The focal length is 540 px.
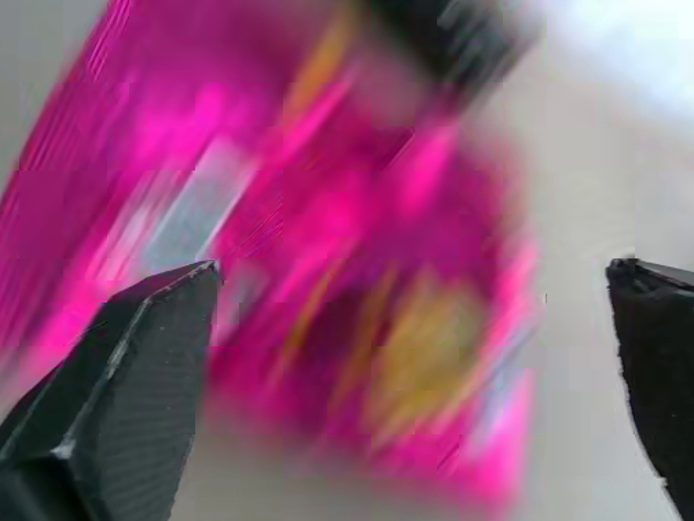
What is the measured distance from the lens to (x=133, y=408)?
0.067m

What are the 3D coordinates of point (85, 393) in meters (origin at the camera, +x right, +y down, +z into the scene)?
(-0.029, 0.015, 0.061)

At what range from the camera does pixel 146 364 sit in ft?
0.228

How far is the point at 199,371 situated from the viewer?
9.3cm

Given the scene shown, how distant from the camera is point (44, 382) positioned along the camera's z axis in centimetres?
6.5

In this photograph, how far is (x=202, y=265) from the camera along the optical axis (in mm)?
98

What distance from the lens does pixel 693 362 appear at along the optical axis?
0.070m

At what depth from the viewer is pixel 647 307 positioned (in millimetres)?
81

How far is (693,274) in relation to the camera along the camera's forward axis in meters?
0.082

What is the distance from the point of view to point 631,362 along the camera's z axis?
0.291 ft
